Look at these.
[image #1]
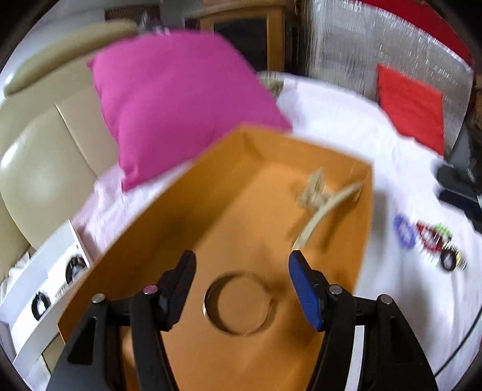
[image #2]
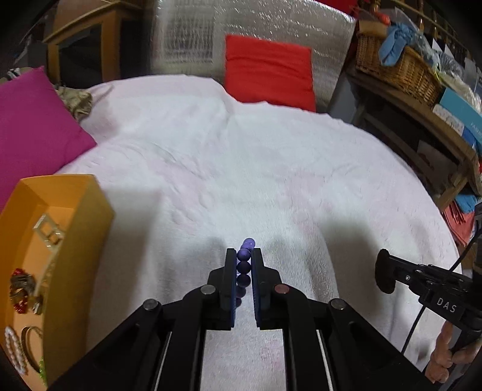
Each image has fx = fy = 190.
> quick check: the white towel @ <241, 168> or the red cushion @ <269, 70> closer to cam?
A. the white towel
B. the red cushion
A.
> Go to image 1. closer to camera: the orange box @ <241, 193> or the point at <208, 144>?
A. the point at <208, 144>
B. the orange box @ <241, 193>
B.
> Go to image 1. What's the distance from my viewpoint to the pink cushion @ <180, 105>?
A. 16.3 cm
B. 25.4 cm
B.
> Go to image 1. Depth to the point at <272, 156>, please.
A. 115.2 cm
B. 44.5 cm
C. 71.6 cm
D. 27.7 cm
D.
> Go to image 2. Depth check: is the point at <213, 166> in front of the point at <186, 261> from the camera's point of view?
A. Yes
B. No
B.
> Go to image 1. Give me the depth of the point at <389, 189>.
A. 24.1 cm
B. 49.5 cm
A.
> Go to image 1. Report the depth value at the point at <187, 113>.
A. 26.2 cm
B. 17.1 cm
A.
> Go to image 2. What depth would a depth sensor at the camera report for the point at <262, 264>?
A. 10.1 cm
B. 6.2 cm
A.
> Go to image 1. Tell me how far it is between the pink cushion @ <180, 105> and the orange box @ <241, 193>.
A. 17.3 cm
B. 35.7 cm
A.
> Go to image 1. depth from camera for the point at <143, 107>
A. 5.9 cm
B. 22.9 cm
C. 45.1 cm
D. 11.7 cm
B.
